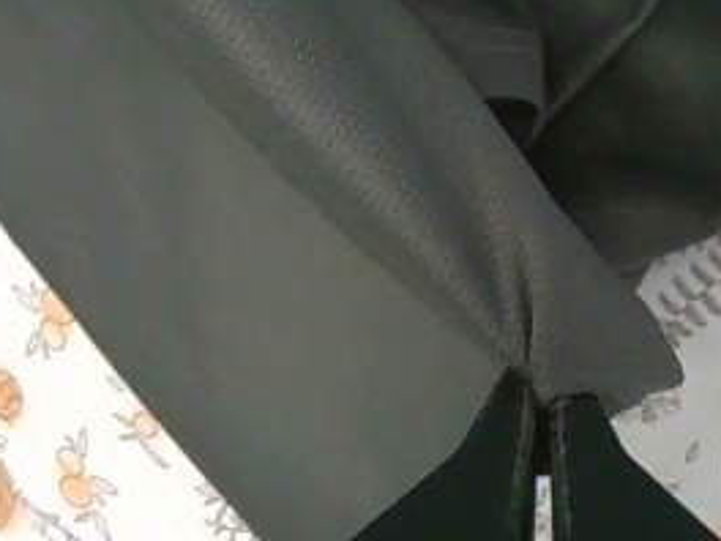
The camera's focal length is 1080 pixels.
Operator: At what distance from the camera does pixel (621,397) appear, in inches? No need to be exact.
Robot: 6in from the camera.
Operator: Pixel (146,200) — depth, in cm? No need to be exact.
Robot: Depth: 27cm.
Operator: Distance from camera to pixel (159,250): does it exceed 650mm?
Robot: no
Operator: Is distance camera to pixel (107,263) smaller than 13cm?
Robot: no
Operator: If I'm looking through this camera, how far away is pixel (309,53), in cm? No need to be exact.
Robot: That's 14cm.
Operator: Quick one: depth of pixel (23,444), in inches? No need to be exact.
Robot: It's roughly 14in from the lens.
